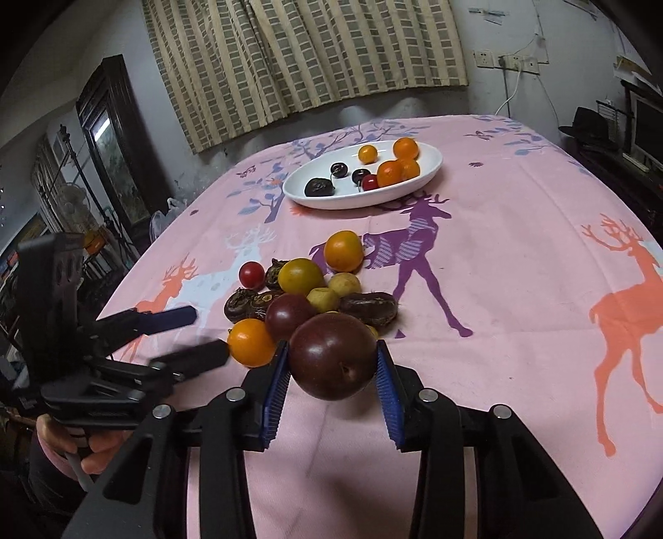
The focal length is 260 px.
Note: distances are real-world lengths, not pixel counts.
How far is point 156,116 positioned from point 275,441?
1825 millimetres

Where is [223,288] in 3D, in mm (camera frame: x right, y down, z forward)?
(-132, 7, 290)

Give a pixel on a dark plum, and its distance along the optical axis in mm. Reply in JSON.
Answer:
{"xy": [331, 355], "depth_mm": 105}

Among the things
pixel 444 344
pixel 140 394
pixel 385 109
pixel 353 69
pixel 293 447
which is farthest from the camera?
pixel 385 109

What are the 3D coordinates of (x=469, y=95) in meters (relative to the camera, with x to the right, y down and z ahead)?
(0.606, -0.825, 0.785)

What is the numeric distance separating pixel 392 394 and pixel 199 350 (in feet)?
0.374

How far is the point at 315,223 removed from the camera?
1.069 ft

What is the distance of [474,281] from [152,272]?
0.497 metres

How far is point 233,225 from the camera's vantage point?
411mm

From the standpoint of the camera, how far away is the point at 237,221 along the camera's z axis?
0.417 metres

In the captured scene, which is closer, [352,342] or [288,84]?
[352,342]

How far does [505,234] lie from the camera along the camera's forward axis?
214 millimetres

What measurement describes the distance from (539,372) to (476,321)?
6.2cm

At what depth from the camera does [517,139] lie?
0.370 meters

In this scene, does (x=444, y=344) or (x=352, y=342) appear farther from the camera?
(x=444, y=344)

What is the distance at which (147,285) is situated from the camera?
36.3 centimetres

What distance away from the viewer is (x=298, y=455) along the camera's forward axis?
131 millimetres

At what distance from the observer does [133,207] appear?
1342 millimetres
